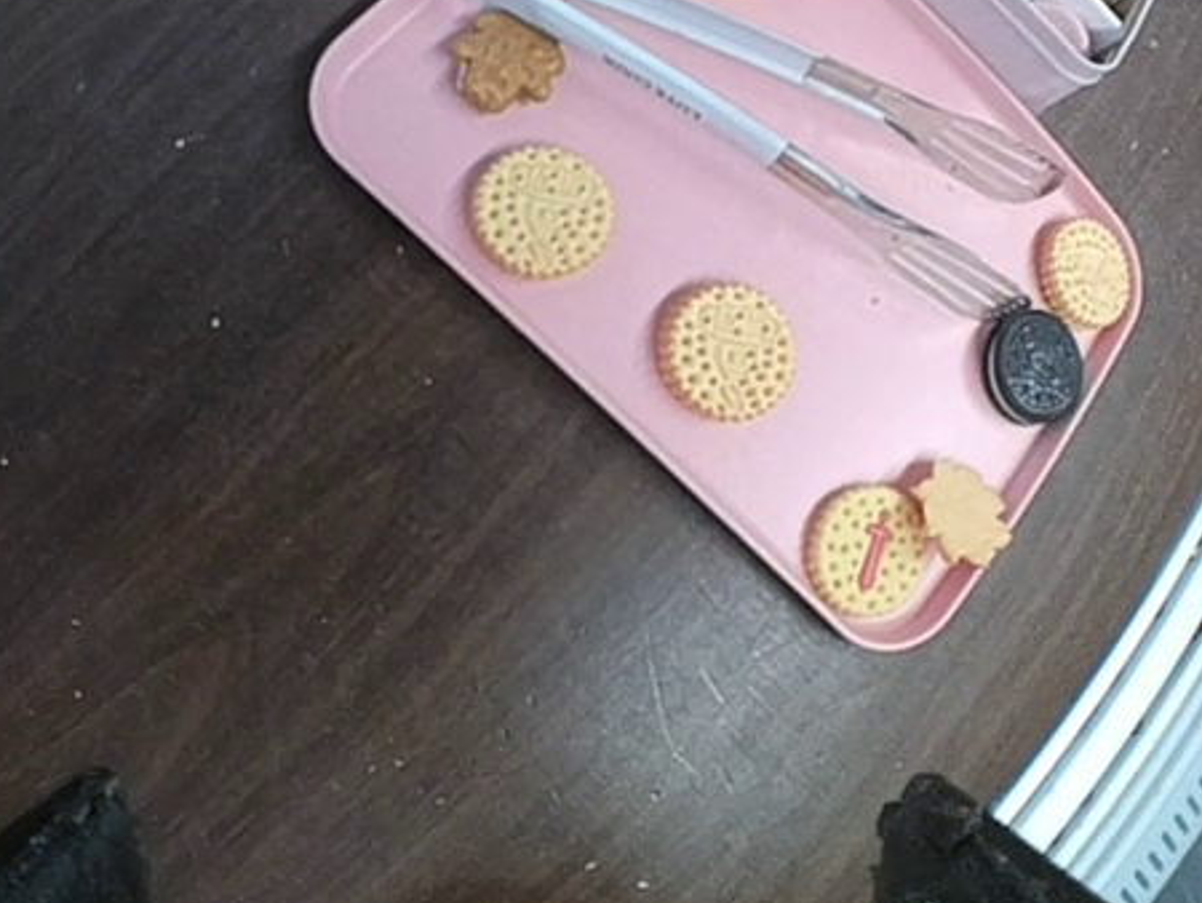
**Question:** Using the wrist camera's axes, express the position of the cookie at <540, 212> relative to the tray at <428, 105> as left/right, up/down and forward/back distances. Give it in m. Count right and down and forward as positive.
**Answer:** 0.039, 0.041, -0.011

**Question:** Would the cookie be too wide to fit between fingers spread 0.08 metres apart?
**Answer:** no

